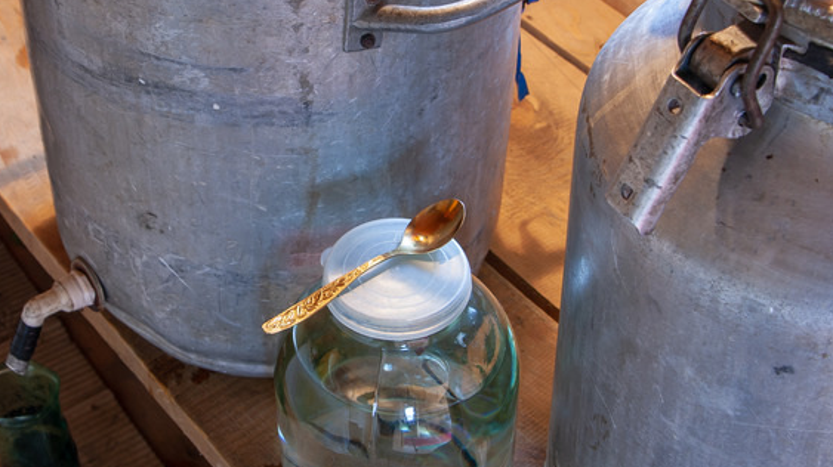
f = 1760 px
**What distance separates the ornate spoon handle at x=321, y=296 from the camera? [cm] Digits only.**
107.9

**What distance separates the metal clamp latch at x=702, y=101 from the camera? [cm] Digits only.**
84.1

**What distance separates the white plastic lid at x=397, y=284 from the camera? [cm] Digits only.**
108.1

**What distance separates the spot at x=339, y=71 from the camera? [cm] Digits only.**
109.5

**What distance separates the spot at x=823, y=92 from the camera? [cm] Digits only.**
87.1

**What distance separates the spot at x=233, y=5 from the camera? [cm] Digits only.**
104.7

